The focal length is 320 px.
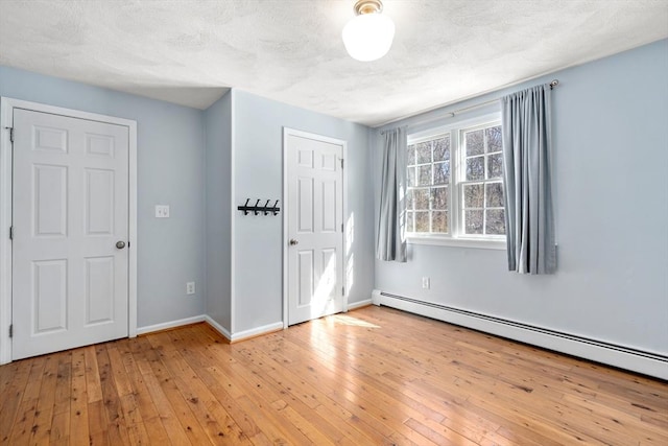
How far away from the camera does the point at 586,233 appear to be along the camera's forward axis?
8.69 feet

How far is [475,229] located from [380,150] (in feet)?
5.41

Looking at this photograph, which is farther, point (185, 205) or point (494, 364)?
point (185, 205)

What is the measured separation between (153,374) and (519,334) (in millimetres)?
3170

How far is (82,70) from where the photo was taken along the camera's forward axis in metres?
2.68

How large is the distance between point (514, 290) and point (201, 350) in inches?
117

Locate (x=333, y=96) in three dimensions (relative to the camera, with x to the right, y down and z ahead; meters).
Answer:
(-0.01, -1.30, 3.29)

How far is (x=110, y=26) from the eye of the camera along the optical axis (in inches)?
81.7

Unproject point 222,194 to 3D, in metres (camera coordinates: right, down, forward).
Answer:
(-1.14, -0.29, 3.27)

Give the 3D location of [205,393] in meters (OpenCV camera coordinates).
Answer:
(-0.88, 1.16, 2.17)

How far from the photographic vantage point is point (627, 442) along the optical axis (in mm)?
1678

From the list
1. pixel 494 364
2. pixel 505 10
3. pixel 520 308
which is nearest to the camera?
pixel 505 10

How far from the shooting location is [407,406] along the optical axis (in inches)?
78.8

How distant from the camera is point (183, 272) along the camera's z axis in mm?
3539

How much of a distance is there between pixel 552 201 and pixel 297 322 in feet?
9.11

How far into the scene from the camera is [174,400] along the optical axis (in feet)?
6.82

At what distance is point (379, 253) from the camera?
4.15 meters

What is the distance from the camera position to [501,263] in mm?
3170

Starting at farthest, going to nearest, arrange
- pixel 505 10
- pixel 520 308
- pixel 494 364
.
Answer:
pixel 520 308
pixel 494 364
pixel 505 10

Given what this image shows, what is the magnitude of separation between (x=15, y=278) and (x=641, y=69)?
5.21 meters

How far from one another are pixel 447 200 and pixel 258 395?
2.73 metres

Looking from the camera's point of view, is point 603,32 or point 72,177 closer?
point 603,32

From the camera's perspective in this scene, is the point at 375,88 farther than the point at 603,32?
Yes
